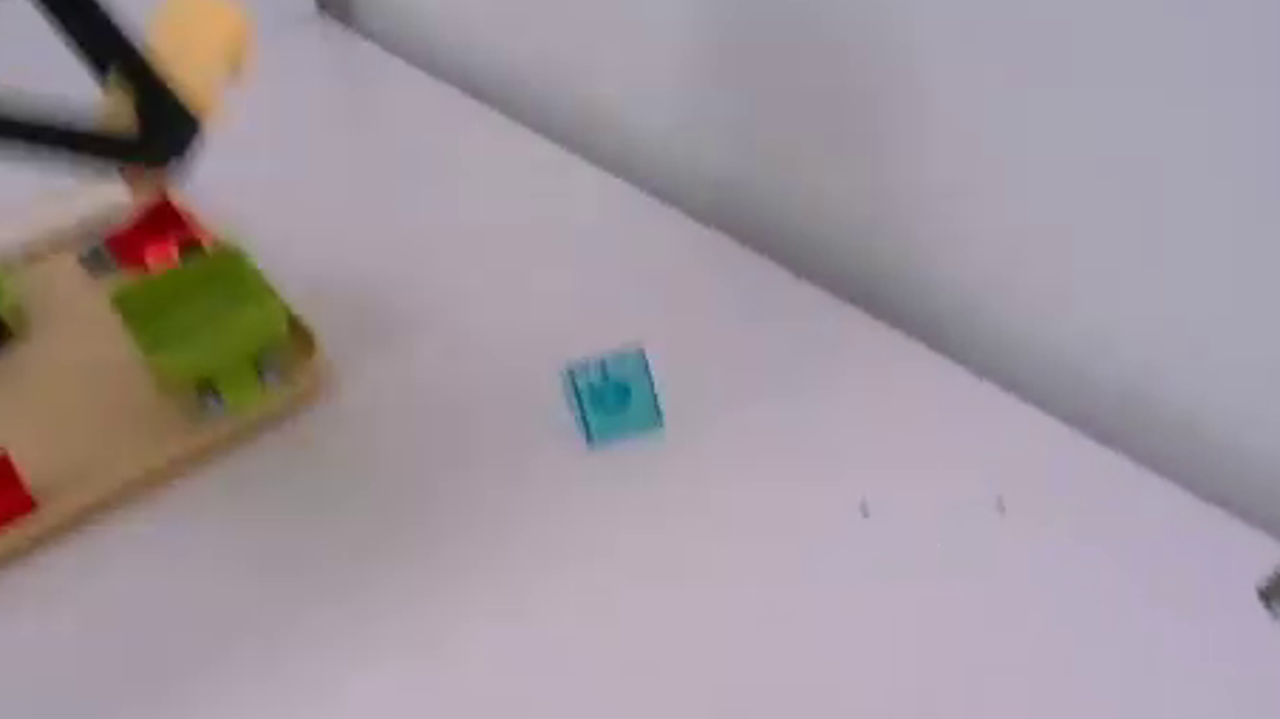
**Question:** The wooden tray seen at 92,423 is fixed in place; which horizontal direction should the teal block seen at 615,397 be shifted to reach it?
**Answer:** left

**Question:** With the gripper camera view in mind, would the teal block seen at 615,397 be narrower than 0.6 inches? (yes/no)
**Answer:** no

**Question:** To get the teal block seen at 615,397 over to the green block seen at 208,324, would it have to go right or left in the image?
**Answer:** left

